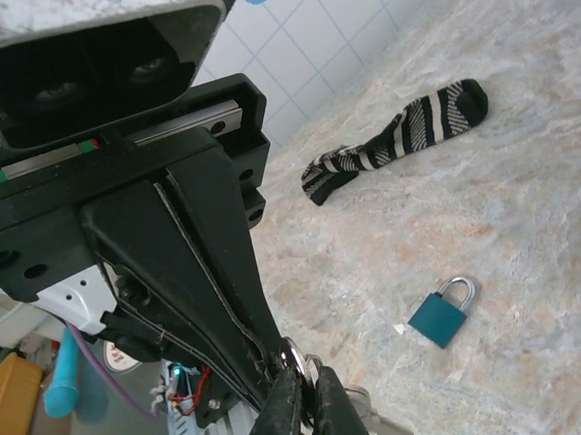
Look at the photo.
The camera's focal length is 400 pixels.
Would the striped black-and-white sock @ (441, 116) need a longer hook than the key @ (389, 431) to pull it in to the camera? yes
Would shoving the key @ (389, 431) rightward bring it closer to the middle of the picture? no
